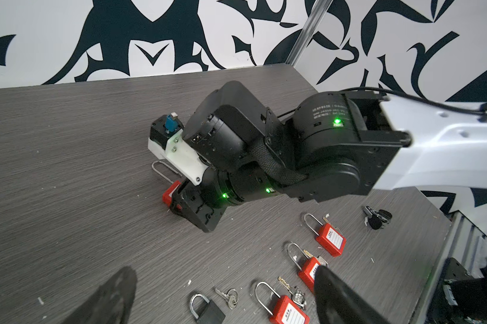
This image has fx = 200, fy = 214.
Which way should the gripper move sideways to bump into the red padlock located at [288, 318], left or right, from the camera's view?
right
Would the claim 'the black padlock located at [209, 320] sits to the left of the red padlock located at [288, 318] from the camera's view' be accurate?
yes
